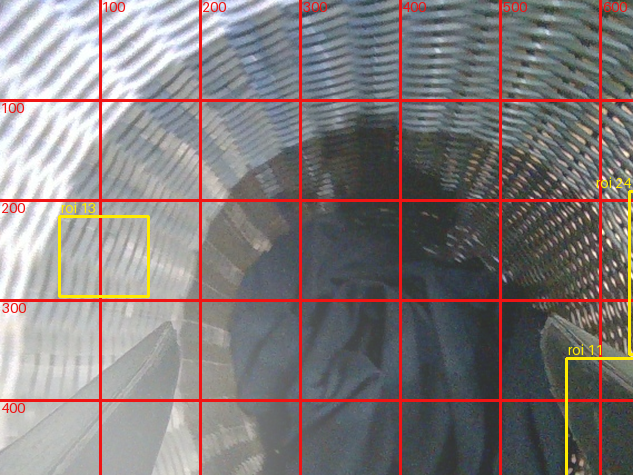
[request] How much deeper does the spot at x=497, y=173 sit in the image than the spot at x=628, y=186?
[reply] about 9.2 cm
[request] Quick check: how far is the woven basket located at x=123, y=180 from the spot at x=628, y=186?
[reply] about 33.2 cm
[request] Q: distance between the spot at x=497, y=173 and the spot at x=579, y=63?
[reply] about 13.3 cm
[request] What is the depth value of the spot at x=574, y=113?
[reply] about 29.9 cm
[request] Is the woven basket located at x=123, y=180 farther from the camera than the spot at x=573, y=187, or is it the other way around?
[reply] the spot at x=573, y=187
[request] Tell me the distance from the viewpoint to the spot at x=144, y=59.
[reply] about 24.3 cm
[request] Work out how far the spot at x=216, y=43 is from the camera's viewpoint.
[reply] about 26.4 cm
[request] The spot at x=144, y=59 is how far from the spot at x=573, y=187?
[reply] about 31.8 cm
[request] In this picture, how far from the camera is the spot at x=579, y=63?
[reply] about 26.9 cm
